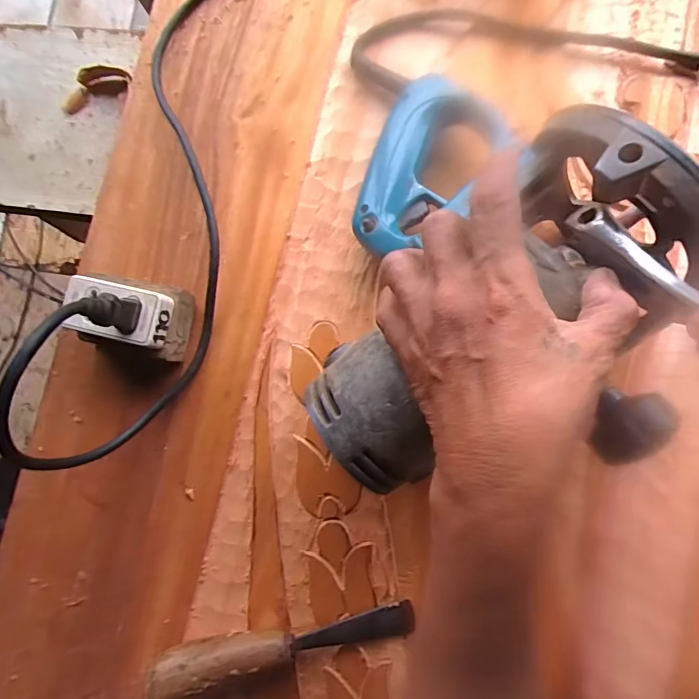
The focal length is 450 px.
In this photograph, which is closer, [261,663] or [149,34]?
[261,663]

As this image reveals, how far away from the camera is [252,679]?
0.358 meters

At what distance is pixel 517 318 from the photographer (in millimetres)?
195

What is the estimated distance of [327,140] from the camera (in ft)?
1.288

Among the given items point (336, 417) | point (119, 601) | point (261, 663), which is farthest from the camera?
point (119, 601)

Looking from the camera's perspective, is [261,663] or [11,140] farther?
[11,140]

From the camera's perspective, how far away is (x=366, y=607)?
13.89 inches

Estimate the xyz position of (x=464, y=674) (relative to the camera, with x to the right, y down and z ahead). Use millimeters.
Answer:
(56, 159, 218)

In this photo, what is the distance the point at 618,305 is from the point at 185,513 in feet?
1.145

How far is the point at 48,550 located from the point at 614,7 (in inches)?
25.93

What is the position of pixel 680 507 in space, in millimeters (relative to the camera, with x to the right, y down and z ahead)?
(246, 117, 332)

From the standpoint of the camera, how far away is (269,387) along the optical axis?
0.380 metres

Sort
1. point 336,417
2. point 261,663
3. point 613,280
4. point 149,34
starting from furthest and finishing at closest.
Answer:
point 149,34 > point 261,663 > point 336,417 > point 613,280

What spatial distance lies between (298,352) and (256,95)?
0.236m

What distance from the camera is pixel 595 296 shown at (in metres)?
0.223

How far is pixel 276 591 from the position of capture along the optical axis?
364 mm

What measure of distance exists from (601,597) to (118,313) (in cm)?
40.7

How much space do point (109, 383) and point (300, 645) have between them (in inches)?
10.71

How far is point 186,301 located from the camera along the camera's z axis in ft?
1.229

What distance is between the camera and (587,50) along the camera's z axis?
0.369 m

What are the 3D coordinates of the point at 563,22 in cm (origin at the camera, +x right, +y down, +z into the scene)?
(17.9, -27.3, 37.3)

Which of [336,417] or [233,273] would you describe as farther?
[233,273]

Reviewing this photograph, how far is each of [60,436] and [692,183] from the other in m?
0.479
